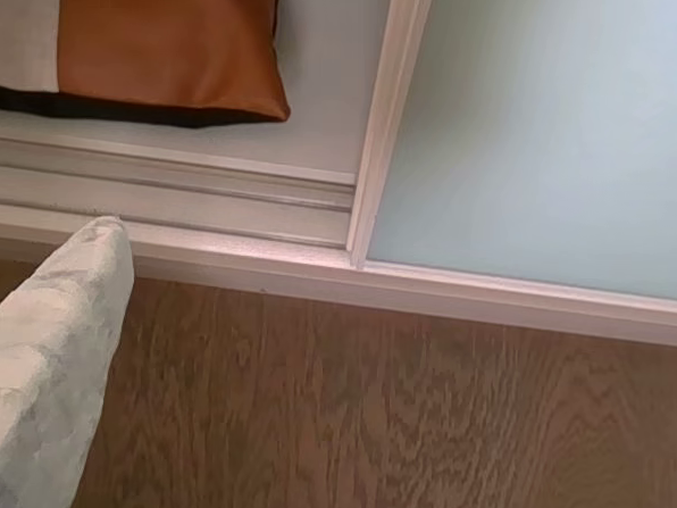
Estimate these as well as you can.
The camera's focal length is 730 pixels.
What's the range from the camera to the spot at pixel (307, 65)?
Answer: 76.9 cm.
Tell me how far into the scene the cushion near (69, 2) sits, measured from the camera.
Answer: 63.8 cm.
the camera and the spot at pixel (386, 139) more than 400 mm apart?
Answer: Yes.
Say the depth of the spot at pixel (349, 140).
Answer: 74.2 cm.
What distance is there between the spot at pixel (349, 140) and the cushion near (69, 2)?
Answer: 28.1 cm.
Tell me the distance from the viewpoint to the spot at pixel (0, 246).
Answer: 72.6 cm.
